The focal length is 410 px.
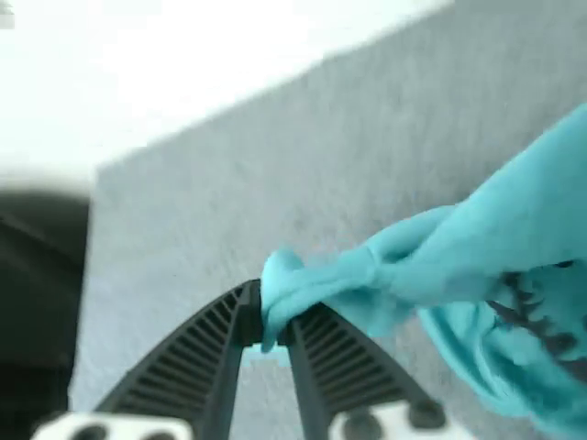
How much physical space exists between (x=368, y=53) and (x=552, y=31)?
6.76 inches

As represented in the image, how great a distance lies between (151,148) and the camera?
57.5 centimetres

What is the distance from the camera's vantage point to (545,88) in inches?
13.87

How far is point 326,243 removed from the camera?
39.9cm

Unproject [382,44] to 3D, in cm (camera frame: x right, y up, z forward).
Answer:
(9.7, 19.0, 44.7)

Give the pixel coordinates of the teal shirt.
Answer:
(477, 266)

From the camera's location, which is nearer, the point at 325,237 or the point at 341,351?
the point at 341,351

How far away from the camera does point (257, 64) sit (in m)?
0.488

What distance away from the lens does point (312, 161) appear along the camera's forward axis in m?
0.439

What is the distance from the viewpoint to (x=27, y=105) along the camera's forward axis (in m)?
0.506

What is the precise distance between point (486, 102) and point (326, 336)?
342 millimetres

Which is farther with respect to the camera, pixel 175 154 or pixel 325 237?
pixel 175 154

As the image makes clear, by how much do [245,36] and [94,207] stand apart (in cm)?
32.5

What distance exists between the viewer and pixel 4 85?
1.559 feet

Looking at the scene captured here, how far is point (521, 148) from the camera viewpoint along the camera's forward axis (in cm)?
34.6

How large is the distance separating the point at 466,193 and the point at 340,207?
0.113 metres

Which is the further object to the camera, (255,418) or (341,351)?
(255,418)

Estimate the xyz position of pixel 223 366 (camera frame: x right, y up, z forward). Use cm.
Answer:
(-1.6, -3.3, 9.4)
